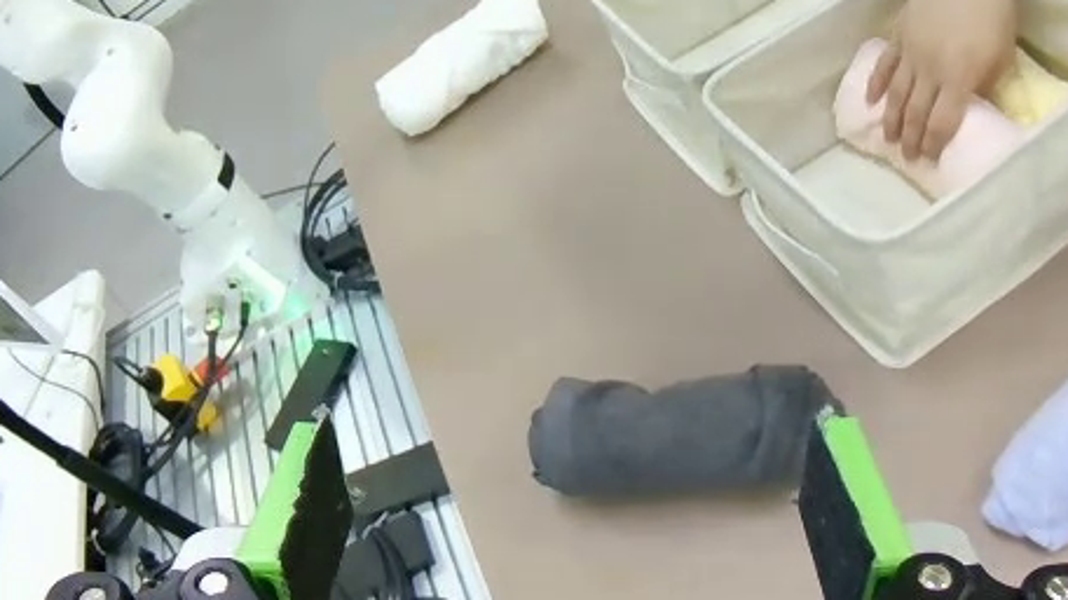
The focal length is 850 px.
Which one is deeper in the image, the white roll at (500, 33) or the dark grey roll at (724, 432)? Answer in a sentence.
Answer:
Of the pair the dark grey roll at (724, 432) and the white roll at (500, 33), the one farther out is the white roll.
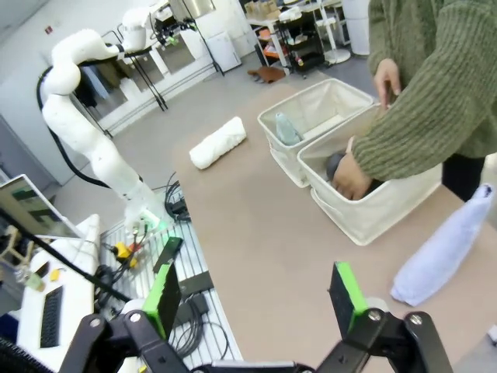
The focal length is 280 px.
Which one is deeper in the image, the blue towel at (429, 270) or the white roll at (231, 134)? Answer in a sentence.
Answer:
Of the pair the white roll at (231, 134) and the blue towel at (429, 270), the one farther out is the white roll.
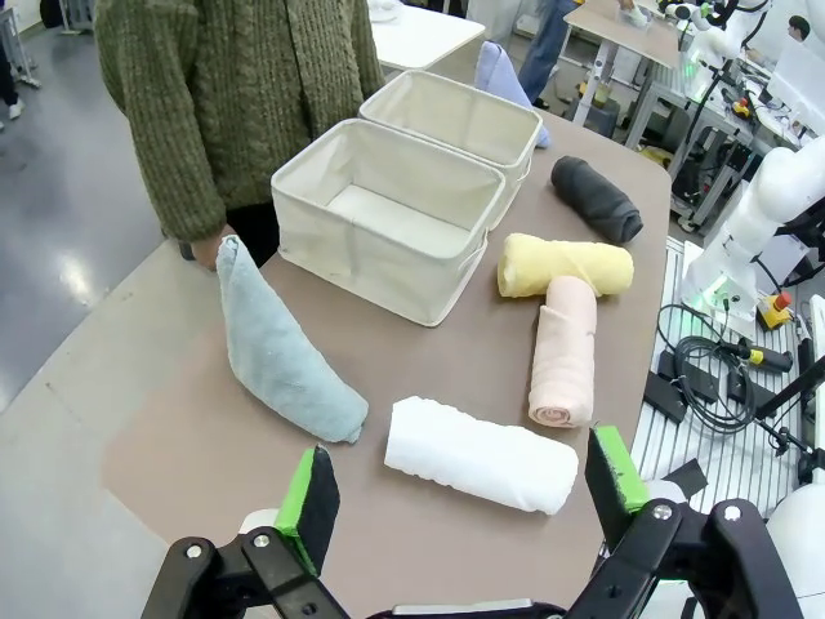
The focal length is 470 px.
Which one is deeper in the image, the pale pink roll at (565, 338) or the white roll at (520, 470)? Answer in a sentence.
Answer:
Of the pair the white roll at (520, 470) and the pale pink roll at (565, 338), the one farther out is the pale pink roll.
